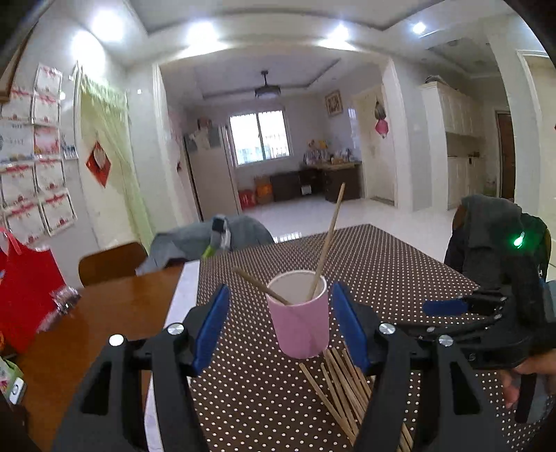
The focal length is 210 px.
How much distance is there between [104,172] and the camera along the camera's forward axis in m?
1.331

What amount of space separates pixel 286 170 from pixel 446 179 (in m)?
3.307

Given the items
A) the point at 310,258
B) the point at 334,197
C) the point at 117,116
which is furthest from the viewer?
the point at 334,197

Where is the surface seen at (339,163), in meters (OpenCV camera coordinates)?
(1.055, -1.213, 3.565)

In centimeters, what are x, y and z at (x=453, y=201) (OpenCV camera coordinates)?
(261.8, -45.9, 241.7)

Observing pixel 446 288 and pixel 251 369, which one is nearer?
pixel 251 369

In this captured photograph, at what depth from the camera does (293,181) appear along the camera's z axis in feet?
14.704

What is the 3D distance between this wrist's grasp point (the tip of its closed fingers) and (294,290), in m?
0.169

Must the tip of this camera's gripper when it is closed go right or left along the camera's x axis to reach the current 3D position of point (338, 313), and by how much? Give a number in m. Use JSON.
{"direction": "right", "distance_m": 0.031}

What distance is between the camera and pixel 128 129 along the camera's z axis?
163.3cm

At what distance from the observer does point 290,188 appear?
14.790 ft

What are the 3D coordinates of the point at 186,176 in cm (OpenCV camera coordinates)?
(-143.6, -86.5, 299.5)

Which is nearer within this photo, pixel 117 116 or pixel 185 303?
pixel 185 303

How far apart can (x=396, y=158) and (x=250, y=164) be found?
3002mm

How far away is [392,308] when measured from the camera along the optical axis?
0.324m

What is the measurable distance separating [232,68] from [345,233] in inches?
131.35

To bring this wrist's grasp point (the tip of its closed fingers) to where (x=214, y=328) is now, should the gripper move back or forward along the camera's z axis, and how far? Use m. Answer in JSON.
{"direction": "back", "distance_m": 0.045}

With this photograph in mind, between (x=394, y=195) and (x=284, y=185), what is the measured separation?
2.331m

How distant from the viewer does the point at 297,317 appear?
0.803 ft

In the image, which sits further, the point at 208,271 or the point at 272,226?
the point at 272,226

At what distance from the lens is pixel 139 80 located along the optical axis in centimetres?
149.8

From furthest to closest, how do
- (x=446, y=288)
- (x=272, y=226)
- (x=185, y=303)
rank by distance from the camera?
(x=272, y=226)
(x=185, y=303)
(x=446, y=288)

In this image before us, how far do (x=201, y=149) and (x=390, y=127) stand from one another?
301.3cm

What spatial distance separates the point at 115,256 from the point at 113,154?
1420mm

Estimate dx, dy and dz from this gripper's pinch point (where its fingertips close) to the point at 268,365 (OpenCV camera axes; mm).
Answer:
(-16, 159, 135)

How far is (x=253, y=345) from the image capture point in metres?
0.306

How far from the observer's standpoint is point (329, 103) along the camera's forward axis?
152.49 inches
